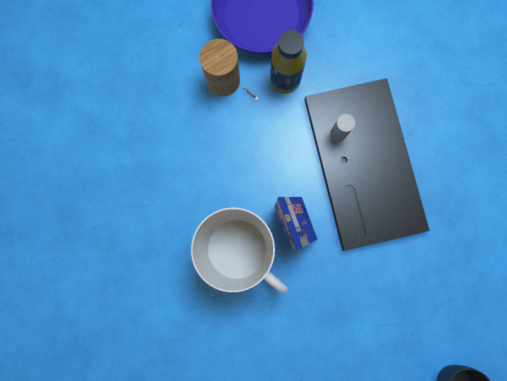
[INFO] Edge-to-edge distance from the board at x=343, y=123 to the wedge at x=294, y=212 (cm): 2.9
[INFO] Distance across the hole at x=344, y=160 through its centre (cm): 1.0
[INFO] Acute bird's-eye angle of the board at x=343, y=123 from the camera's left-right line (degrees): 77
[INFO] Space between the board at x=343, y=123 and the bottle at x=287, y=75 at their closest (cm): 1.8
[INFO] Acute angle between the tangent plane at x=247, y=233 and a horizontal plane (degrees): 0
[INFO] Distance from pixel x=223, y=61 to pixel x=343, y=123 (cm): 17.0
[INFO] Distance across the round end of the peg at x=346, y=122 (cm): 2.3
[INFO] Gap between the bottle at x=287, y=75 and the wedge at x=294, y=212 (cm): 15.0
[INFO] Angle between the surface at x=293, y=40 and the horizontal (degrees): 0
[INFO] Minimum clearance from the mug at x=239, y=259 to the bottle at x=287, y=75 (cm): 18.2
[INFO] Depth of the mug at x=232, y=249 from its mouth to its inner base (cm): 9.4
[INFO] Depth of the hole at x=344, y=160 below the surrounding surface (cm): 0.8
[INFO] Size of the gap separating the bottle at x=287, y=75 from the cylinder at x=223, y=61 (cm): 4.3
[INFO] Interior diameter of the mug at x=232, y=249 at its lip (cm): 9.3
